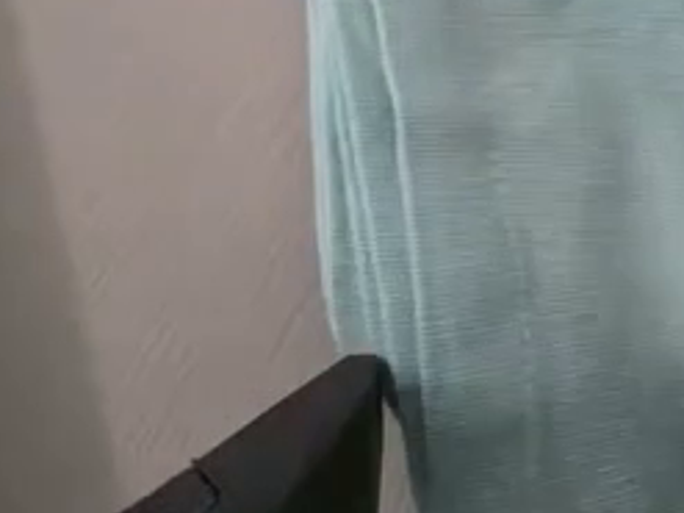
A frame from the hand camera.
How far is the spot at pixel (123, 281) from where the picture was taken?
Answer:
~137 millimetres
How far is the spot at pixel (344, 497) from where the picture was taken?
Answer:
~85 millimetres
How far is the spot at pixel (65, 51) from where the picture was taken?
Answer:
~146 millimetres
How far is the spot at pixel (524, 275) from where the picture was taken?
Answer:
~121 millimetres
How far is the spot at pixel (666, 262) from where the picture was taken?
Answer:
~121 millimetres
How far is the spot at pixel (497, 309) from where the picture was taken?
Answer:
~120 millimetres
